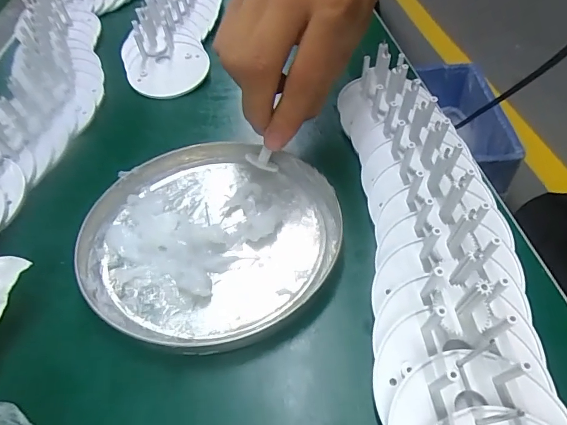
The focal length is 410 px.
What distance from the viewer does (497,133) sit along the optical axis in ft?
3.71

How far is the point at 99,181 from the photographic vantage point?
0.25 meters

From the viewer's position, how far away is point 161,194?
0.24 m

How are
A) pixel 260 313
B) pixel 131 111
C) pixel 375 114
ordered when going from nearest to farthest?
pixel 260 313
pixel 375 114
pixel 131 111

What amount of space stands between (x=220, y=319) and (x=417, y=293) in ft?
0.28

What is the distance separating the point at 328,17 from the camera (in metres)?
0.19

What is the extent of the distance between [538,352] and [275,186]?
0.485 ft

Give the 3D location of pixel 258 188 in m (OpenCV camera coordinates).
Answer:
(-0.015, -0.014, 0.237)

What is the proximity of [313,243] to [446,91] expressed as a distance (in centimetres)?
118.1

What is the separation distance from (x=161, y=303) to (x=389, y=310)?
10.0cm

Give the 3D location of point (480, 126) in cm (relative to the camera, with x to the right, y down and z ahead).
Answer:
(54.7, -24.0, 114.8)

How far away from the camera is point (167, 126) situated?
0.29 meters

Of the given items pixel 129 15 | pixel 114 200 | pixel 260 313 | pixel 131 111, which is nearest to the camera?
pixel 260 313

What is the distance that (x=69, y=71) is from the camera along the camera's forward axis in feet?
1.00

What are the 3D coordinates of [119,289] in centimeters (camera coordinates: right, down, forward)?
(-7.6, 3.6, 19.2)

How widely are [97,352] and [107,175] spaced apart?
117 millimetres

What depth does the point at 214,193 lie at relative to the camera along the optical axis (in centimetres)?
23.7

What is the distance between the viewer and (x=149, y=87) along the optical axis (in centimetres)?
31.0

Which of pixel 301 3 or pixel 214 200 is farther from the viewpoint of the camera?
pixel 214 200

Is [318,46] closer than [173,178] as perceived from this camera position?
Yes

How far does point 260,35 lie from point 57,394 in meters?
0.17

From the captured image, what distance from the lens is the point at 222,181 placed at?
0.24 meters

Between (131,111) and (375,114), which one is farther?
(131,111)
